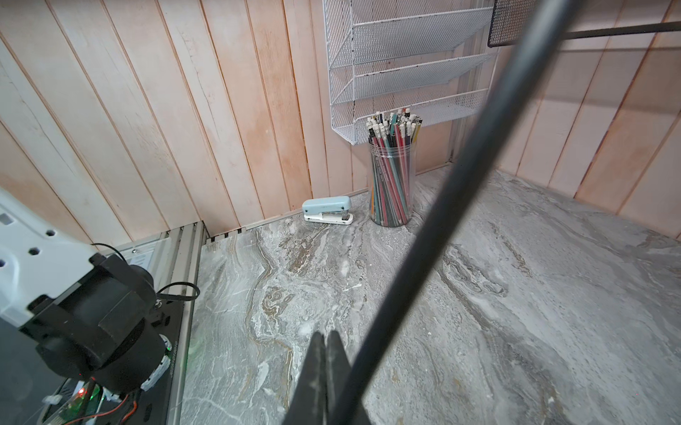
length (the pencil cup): 15 cm
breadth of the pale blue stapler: 5 cm
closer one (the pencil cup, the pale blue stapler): the pencil cup
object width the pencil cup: 8 cm
